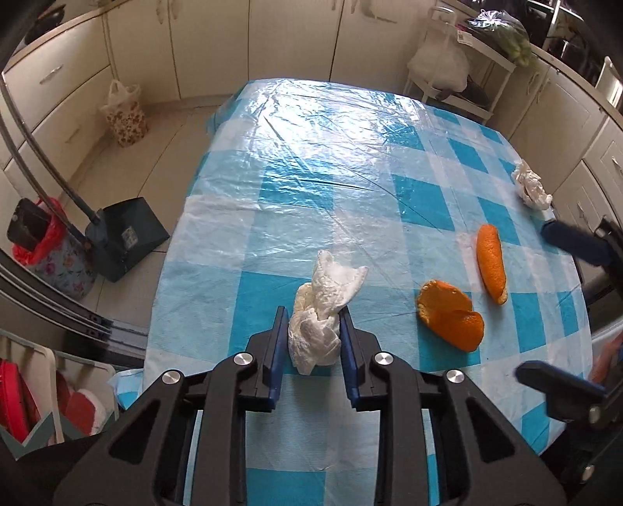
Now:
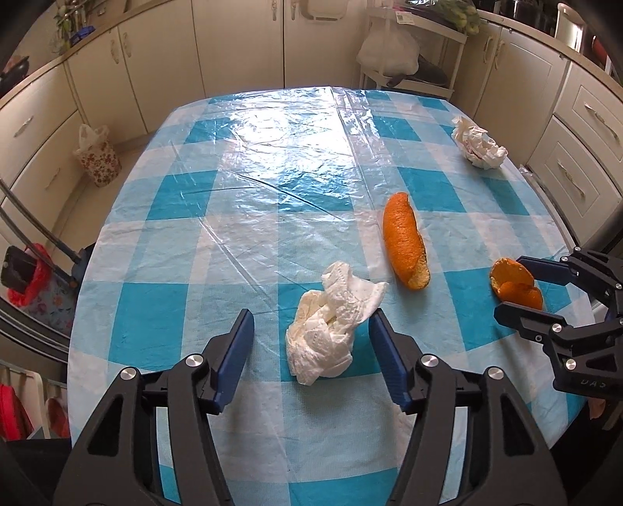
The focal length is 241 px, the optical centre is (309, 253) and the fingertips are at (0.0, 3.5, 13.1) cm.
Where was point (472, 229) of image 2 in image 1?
[525, 261]
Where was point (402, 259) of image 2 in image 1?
[497, 281]
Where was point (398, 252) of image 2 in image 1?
[494, 275]
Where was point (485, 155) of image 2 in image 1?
[537, 199]
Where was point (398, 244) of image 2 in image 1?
[494, 268]
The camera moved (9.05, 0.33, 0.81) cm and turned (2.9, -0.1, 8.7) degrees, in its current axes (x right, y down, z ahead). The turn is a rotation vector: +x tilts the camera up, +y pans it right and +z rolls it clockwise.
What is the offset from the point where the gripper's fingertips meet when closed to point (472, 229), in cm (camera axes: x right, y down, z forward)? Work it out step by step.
Match in image 1: (525, 261)
Lens distortion: too large to triangulate
Estimated depth ~ 17.0 cm
Right of the camera ~ 13.9 cm
Down from the camera ~ -2.0 cm
From the fingertips = (right, down, depth) - fingertips = (13.9, -2.0, 17.0) - (0.0, 3.5, 13.1) = (13.9, -5.5, 3.9) cm
Would closing now pinch that exact spot? no
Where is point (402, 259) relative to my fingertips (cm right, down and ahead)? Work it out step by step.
Match in image 1: (497, 281)
Lens distortion: too large to triangulate
Estimated depth ~ 13.3 cm
Right of the camera ~ 5.4 cm
Down from the camera ~ 0.4 cm
From the fingertips = (right, down, depth) - fingertips = (5.4, 0.4, 13.3) - (0.0, 3.5, 13.1) = (5.4, -3.1, 0.2) cm
Would closing now pinch that exact spot? no
